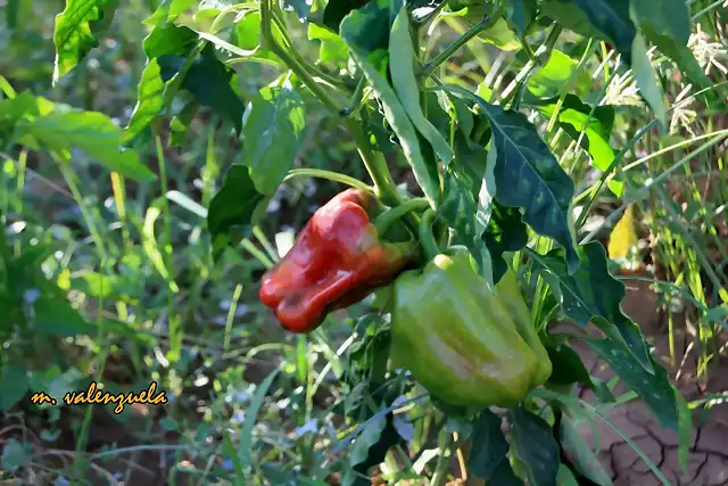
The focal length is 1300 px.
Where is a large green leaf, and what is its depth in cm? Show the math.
Position in the image: (530, 176)
Opposite edges: (464, 90), (578, 263)
Apparent size = sqrt((578 - 464)^2 + (263 - 90)^2) = 207 px
True size: about 10.2 cm
Depth = focal length * true size / apparent size = 1300 * 10.2 / 207 = 64.1 cm
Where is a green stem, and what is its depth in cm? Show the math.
Position in the image: (328, 176)
Opposite edges: (288, 171), (373, 188)
Apparent size = sqrt((373 - 288)^2 + (188 - 171)^2) = 87 px
True size: about 5.2 cm
Depth = focal length * true size / apparent size = 1300 * 5.2 / 87 = 77.7 cm
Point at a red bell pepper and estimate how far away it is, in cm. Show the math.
Position in the image: (332, 263)
Opposite edges: (275, 314), (375, 206)
Apparent size = sqrt((375 - 275)^2 + (314 - 206)^2) = 147 px
True size: about 8.7 cm
Depth = focal length * true size / apparent size = 1300 * 8.7 / 147 = 76.9 cm
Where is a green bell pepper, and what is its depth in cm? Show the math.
Position in the image: (465, 334)
Opposite edges: (406, 272), (524, 395)
Apparent size = sqrt((524 - 406)^2 + (395 - 272)^2) = 170 px
True size: about 9.6 cm
Depth = focal length * true size / apparent size = 1300 * 9.6 / 170 = 73.4 cm
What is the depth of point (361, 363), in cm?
82.7
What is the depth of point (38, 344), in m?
0.99
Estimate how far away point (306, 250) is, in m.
0.78
